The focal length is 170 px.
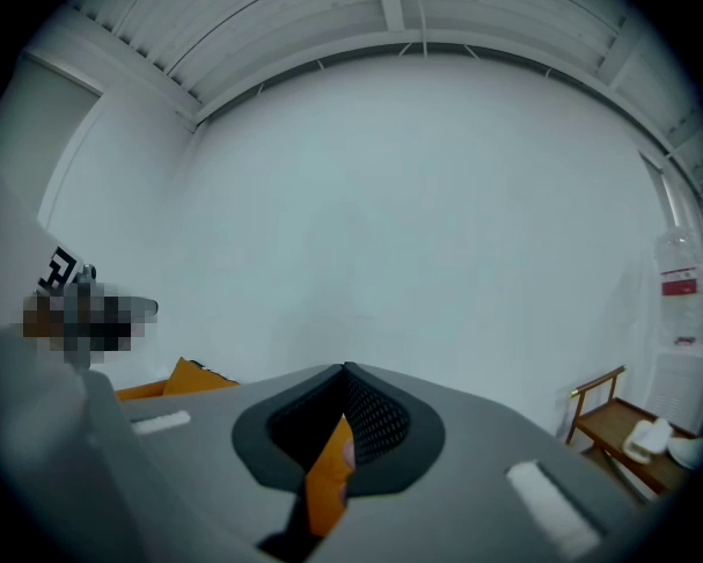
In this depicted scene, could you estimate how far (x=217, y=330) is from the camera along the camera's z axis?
750 mm

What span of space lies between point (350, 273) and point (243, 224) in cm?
60.8

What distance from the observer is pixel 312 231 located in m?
0.66

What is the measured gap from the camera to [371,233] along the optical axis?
1.963 ft

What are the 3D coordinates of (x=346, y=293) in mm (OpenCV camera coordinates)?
(-16, 42, 600)

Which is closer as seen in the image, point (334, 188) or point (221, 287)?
point (334, 188)

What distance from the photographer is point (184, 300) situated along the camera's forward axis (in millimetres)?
851

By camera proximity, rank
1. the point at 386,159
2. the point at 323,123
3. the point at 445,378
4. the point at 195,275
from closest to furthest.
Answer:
the point at 445,378
the point at 386,159
the point at 323,123
the point at 195,275

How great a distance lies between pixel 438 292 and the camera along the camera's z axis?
1.720 ft

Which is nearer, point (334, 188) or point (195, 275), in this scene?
point (334, 188)

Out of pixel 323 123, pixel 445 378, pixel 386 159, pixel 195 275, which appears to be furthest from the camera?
pixel 195 275

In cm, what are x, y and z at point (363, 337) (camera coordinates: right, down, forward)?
(3.9, 18.7, 57.0)

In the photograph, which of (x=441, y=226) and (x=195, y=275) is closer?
(x=441, y=226)

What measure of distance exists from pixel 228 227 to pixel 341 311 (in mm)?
749

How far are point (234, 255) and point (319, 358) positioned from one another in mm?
629

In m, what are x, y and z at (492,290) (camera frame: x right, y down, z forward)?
(0.451, 0.029, 0.478)

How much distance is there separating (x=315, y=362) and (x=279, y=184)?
2.587ft

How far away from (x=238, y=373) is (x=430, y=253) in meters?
0.96

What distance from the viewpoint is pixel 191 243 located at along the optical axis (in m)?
0.88

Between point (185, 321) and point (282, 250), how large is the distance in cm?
85.0

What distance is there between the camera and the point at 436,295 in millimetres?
525

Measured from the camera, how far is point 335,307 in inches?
23.82

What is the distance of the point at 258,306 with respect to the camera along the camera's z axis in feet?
2.27
